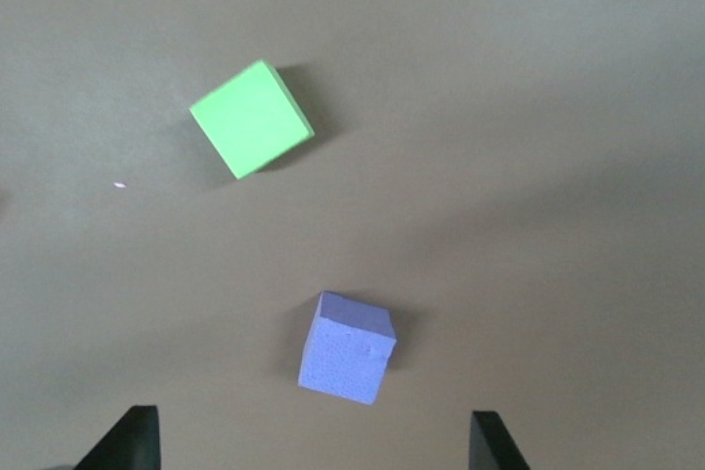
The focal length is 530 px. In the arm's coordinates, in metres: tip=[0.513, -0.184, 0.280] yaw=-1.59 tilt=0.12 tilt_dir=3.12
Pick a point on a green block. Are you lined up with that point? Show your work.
Green block: at (252, 119)
Going straight down, the gripper lands at: (335, 241)
Gap right in the picture ≈ -0.053 m
Gap up in the picture ≈ 0.101 m
Picture right, in the arm's axes = (cos(yaw), sin(yaw)) = (cos(-1.59), sin(-1.59)) = (-0.019, -1.000)
Picture up, in the arm's axes = (-sin(yaw), cos(yaw)) = (1.000, -0.019)
Move = gap right * picture right + gap up * picture up = -0.053 * (-0.019, -1.000) + 0.101 * (1.000, -0.019) = (0.102, 0.051) m
Goal = tip + move = (0.513, -0.184) + (0.102, 0.051) = (0.615, -0.133) m
Distance to move = sqrt(0.102^2 + 0.051^2) = 0.114 m
Lined up (within 0.02 m)? 0.114 >= 0.02, so no
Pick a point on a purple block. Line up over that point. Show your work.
Purple block: at (351, 337)
Going straight down, the gripper lands at: (335, 241)
Gap right in the picture ≈ 0.011 m
Gap up in the picture ≈ -0.060 m
Picture right, in the arm's axes = (cos(yaw), sin(yaw)) = (cos(-1.59), sin(-1.59)) = (-0.019, -1.000)
Picture up, in the arm's axes = (-sin(yaw), cos(yaw)) = (1.000, -0.019)
Move = gap right * picture right + gap up * picture up = 0.011 * (-0.019, -1.000) + (-0.060) * (1.000, -0.019) = (-0.060, -0.010) m
Goal = tip + move = (0.513, -0.184) + (-0.060, -0.010) = (0.453, -0.194) m
Distance to move = sqrt((-0.060)^2 + (-0.010)^2) = 0.061 m
Lined up before moving (within 0.02 m)? 0.061 >= 0.02, so no
